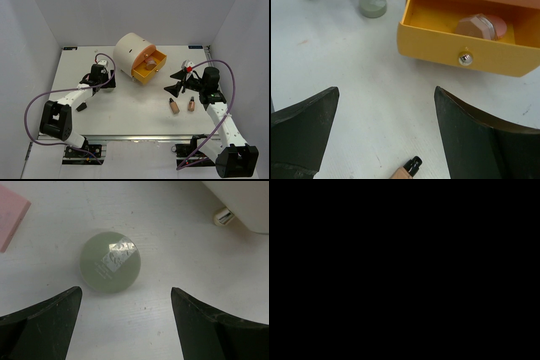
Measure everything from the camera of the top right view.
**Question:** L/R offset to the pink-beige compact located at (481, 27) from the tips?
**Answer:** From here, 0.142 m to the right.

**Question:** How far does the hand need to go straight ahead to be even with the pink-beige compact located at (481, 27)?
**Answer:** Roughly 0.150 m ahead of the tips.

